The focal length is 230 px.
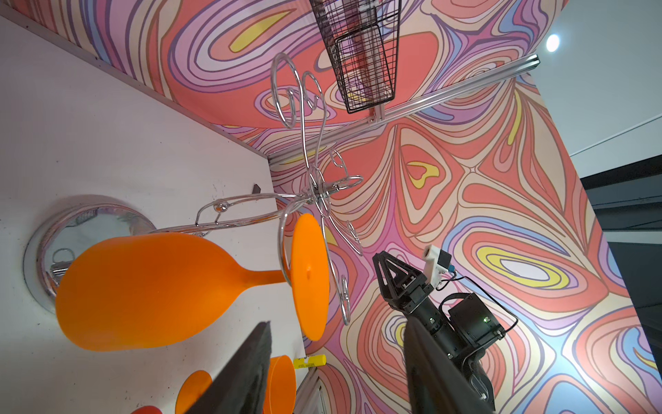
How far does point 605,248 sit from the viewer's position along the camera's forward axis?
25.18 inches

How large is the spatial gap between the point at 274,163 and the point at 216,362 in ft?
2.19

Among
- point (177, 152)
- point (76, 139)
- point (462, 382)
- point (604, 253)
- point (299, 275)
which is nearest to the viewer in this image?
point (462, 382)

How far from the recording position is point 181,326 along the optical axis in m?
0.16

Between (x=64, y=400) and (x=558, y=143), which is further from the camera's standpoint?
(x=558, y=143)

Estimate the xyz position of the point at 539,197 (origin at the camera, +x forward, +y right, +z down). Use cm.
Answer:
(69.5, 61.9, -1.7)

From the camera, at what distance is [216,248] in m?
0.18

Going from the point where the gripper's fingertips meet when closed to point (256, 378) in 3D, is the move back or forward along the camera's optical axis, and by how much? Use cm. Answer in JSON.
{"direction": "back", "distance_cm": 2.0}

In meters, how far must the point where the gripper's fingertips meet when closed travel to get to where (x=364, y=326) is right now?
0.78

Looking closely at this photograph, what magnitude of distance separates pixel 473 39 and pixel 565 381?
2.994 feet

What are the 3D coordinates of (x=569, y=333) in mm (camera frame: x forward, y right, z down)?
(644, 660, 340)

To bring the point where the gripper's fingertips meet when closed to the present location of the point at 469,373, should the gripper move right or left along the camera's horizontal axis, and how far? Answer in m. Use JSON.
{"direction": "right", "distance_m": 0.229}

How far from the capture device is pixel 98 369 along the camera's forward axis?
0.28 metres

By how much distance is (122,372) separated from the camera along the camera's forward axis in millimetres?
306

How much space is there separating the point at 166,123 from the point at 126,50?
0.402 ft

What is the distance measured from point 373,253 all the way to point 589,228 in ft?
2.01

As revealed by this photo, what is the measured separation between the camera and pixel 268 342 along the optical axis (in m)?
0.09

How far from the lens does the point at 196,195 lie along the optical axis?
507 mm

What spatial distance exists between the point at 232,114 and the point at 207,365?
0.56 metres

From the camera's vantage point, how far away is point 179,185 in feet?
1.55

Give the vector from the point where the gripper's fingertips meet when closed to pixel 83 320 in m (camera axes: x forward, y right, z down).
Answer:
(0.055, -0.161, 0.020)

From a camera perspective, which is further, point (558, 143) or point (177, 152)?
point (558, 143)

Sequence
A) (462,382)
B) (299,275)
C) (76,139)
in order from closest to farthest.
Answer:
1. (462,382)
2. (299,275)
3. (76,139)

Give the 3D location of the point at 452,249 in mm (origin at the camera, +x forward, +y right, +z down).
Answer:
(741, 383, 137)

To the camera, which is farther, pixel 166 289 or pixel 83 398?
pixel 83 398

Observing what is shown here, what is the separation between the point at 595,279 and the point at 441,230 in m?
0.41

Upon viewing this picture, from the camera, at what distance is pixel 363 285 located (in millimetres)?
804
